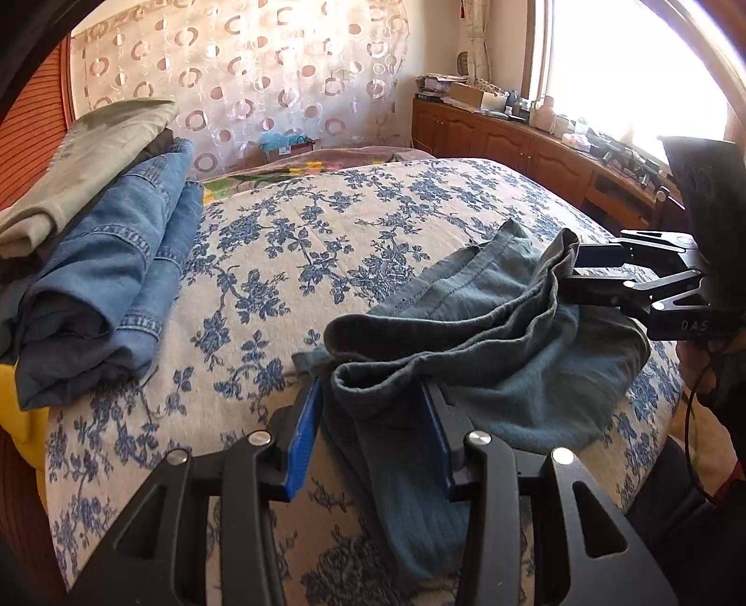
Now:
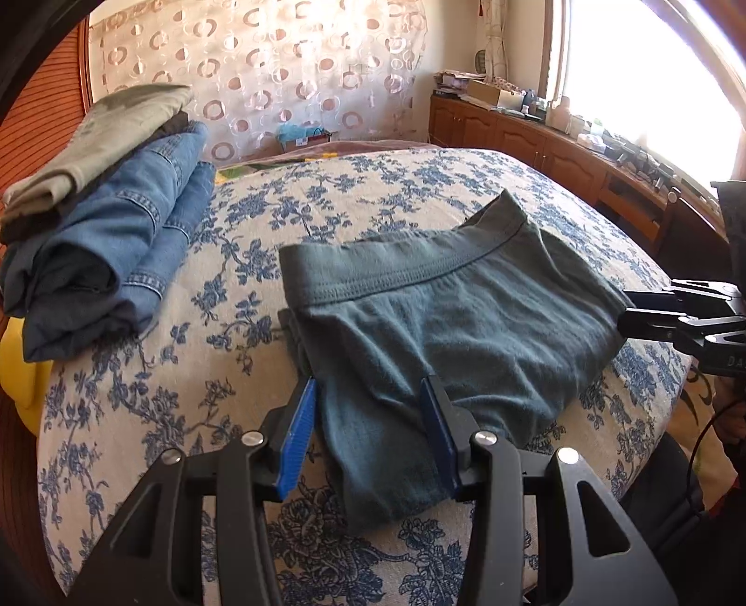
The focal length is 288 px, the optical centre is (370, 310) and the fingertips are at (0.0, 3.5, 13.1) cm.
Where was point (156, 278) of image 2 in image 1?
[151, 318]
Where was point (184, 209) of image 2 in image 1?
[174, 236]
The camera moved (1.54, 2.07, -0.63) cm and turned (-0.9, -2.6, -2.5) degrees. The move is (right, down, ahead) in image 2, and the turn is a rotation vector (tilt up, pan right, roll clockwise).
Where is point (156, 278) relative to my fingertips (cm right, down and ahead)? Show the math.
In image 1: (151, 318)
Lens distortion: too large to triangulate
Estimated depth: about 16.9 cm
Right of the camera: about -15.9 cm
Down from the camera: about -2.4 cm
From the fingertips = (right, down, depth) - fingertips = (-15.9, -2.4, 16.9) - (0.0, 3.5, 13.1) = (-15.9, -5.9, 3.8) cm
Would closing now pinch that exact spot? no
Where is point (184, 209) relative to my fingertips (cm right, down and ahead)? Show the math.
In image 1: (174, 236)
Lens distortion: too large to triangulate
Estimated depth: about 22.3 cm
Right of the camera: about -18.1 cm
Down from the camera: about -9.7 cm
From the fingertips = (right, down, depth) - fingertips = (-18.1, -9.7, 22.3) - (0.0, 3.5, 13.1) = (-18.1, -13.2, 9.2) cm
Would closing now pinch that exact spot? no
